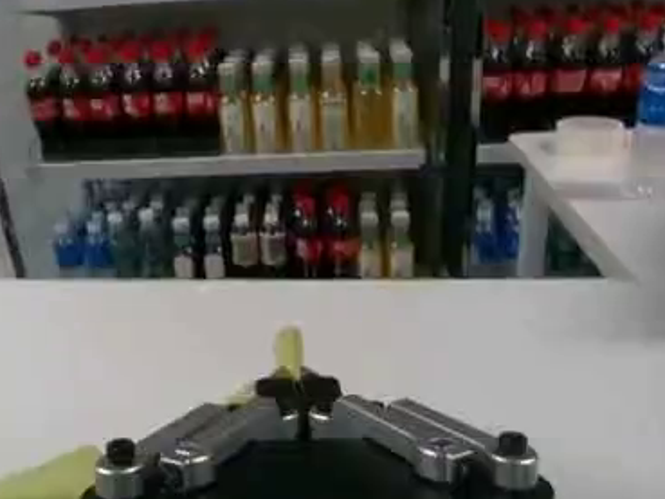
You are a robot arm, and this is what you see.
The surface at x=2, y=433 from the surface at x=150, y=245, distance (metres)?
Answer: approx 0.99 m
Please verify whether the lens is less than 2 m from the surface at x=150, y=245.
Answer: yes
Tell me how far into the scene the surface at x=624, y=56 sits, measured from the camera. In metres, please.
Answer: Maybe 1.22 m.
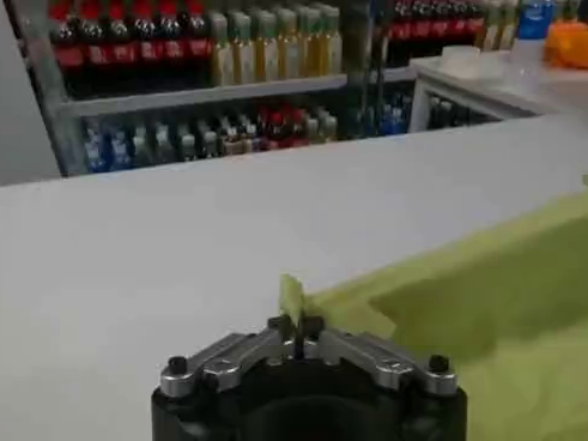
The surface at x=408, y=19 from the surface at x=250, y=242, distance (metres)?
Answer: approx 1.24 m
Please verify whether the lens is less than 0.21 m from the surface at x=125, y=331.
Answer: no
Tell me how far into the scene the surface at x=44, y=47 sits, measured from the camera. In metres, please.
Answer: Maybe 1.02 m.
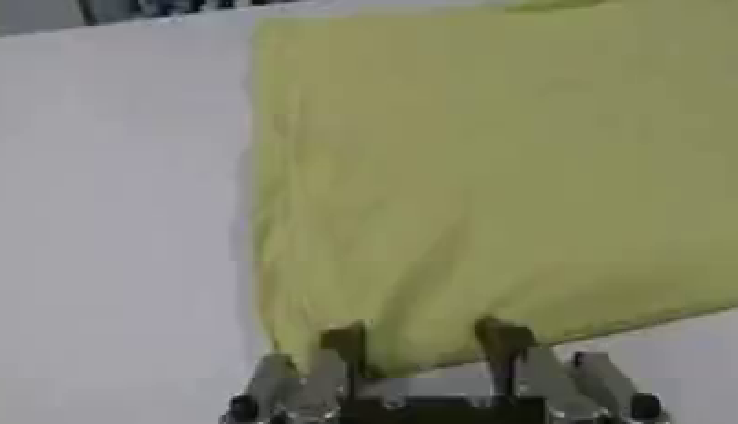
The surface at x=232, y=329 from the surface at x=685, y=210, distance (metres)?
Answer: approx 0.22 m
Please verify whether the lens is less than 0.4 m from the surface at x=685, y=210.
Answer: yes
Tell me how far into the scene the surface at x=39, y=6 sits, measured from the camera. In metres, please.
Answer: Maybe 1.75 m.
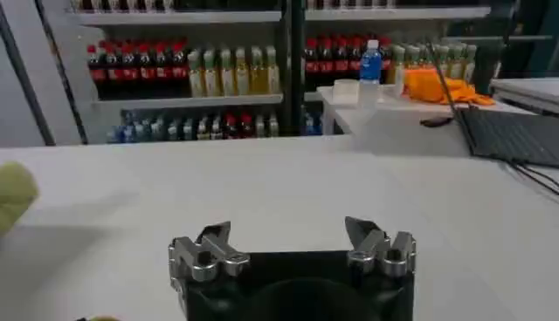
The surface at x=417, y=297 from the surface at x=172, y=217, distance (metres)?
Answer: approx 0.34 m
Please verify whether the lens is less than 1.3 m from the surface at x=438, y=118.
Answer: yes
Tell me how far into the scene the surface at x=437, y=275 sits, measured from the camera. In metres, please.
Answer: Maybe 0.33 m.
